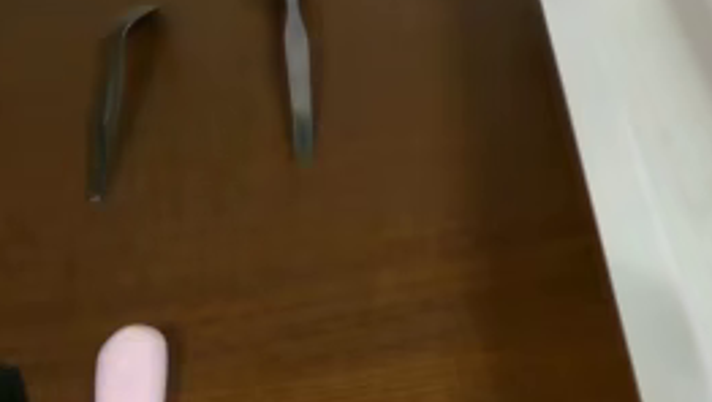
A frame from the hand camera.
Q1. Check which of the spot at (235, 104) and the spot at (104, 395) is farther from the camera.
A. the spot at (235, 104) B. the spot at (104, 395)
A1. A. the spot at (235, 104)

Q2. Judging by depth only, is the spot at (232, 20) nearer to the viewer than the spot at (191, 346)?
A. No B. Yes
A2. A. No

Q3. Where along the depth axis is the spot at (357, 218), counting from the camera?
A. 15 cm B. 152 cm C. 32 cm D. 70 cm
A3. C. 32 cm

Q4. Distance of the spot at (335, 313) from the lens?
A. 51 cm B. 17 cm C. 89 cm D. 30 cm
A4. D. 30 cm

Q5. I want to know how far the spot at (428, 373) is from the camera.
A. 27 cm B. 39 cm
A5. A. 27 cm

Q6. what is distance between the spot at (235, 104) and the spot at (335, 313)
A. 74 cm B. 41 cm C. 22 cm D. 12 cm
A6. D. 12 cm

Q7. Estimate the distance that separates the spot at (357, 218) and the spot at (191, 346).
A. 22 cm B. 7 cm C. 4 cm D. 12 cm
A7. B. 7 cm

